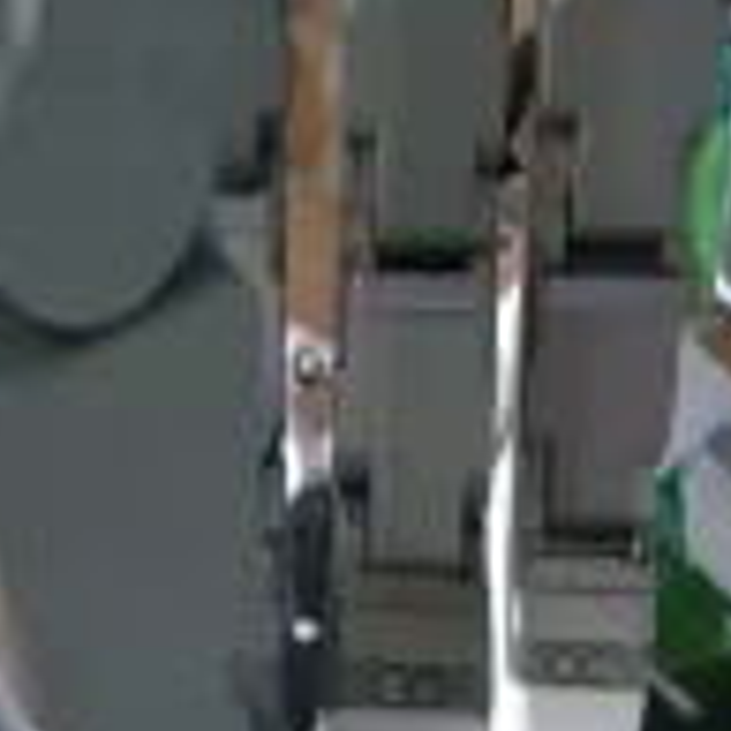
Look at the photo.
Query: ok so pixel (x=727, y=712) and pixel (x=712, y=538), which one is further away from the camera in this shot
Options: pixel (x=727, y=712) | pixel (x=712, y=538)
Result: pixel (x=712, y=538)
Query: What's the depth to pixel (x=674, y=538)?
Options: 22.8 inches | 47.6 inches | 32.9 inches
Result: 47.6 inches
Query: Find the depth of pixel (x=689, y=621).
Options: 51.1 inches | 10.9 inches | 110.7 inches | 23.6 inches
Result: 51.1 inches
